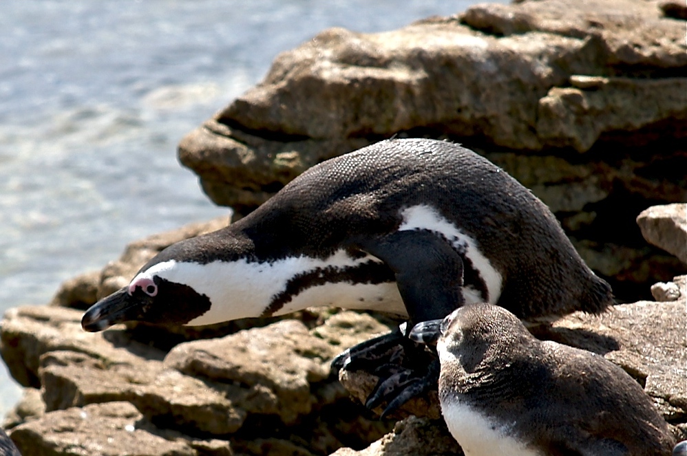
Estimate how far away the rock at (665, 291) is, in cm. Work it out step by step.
Edges: (650, 292), (680, 291)
Physical size ≈ 16.3 cm
Apparent size = √((680 - 650)² + (292 - 291)²) = 30 px
Focal length ≈ 2250 px
Depth = focal length · physical size / apparent size = 2250 · 16.3 / 30 = 1222.5 cm
